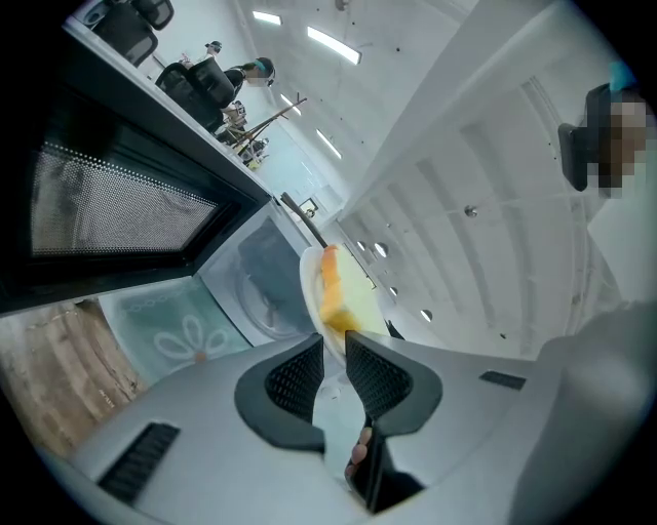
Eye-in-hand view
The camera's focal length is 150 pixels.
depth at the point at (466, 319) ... 395cm.
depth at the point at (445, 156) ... 204cm.
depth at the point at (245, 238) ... 28cm.
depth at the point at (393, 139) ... 122cm.
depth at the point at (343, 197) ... 508cm.
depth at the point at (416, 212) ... 376cm.
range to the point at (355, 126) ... 326cm.
